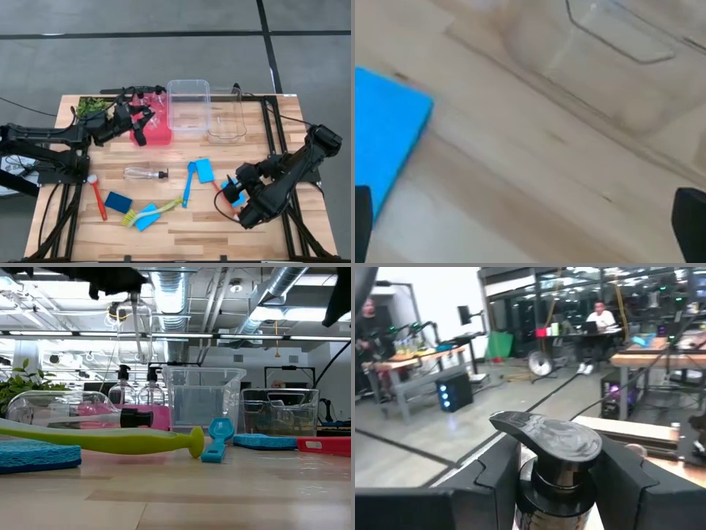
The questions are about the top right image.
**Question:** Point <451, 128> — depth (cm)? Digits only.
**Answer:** 32.6

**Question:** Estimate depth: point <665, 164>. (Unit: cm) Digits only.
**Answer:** 34.9

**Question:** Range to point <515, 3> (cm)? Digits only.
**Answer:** 34.9

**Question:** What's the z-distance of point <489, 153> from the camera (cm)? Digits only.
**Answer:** 32.3

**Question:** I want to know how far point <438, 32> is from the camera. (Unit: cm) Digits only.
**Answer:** 36.0

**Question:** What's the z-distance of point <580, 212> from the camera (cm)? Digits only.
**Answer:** 31.9

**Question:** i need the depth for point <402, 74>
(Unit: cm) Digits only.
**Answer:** 33.7

